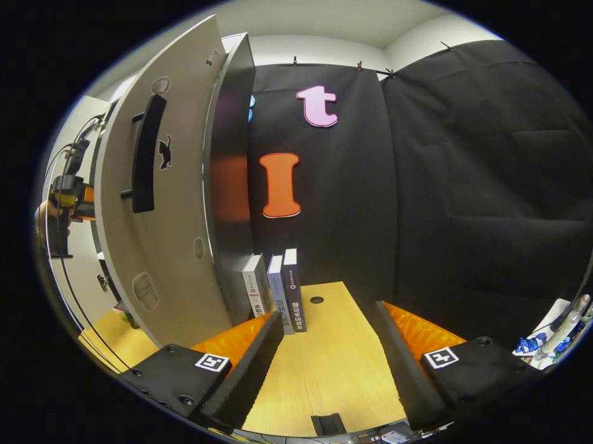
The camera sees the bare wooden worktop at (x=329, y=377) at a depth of 0.33 m.
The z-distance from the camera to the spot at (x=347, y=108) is 0.82 m.
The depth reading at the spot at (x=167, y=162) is 0.23 m.
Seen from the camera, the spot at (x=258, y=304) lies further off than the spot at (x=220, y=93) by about 0.20 m.
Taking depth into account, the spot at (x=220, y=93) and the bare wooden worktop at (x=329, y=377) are 0.80 m apart.
